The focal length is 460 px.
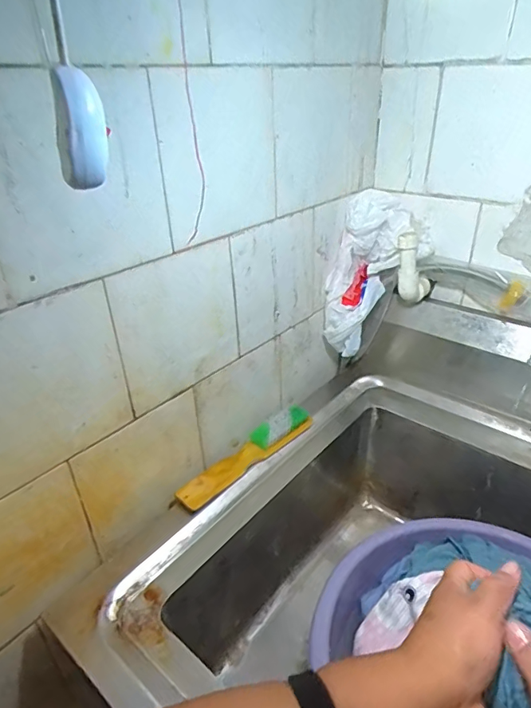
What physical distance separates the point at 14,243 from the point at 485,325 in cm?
56.2

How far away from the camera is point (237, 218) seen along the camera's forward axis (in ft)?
1.59

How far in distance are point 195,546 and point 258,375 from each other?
0.22 m

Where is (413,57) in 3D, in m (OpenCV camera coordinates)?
(0.188, -0.377, 0.582)

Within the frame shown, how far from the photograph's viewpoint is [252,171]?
0.48 metres

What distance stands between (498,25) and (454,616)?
1.968 ft

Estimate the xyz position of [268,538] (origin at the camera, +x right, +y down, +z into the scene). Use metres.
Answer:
(0.003, 0.227, 0.564)

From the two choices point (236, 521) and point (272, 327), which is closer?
point (236, 521)

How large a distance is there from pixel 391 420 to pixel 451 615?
36.2 cm

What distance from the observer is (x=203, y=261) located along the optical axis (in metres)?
0.47

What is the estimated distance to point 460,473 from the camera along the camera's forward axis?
0.63 m

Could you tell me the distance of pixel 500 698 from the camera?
0.30 m

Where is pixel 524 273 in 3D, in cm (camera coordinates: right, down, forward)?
(33.2, -10.4, 58.8)

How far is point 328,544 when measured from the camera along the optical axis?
69.0 centimetres

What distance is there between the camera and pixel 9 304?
33.2 cm

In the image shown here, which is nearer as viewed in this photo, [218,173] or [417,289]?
[218,173]

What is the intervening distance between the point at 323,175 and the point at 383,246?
0.14 metres

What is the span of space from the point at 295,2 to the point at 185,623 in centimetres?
65.1

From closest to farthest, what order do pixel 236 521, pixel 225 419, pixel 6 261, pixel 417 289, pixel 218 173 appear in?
1. pixel 6 261
2. pixel 218 173
3. pixel 236 521
4. pixel 225 419
5. pixel 417 289

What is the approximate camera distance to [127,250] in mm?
394

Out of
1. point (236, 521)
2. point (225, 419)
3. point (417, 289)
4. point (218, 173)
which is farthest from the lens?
point (417, 289)

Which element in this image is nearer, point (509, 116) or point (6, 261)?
point (6, 261)

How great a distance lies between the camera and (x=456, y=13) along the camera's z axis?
538 millimetres
